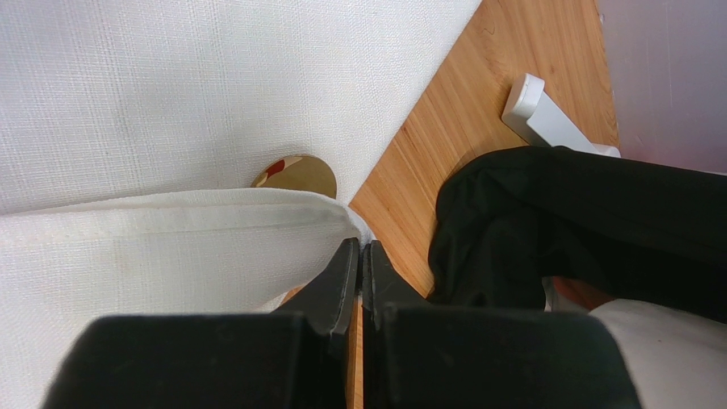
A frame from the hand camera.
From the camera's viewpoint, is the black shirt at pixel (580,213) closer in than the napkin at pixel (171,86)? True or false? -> false
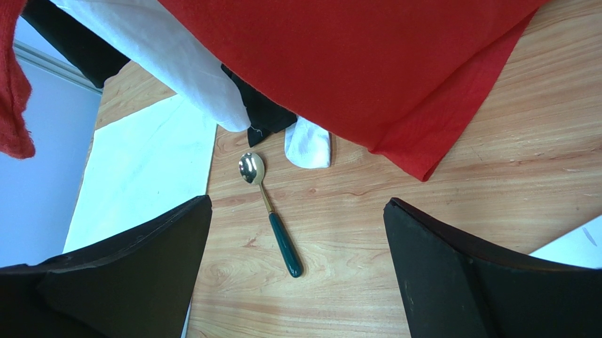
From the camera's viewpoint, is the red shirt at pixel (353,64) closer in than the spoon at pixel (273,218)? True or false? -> true
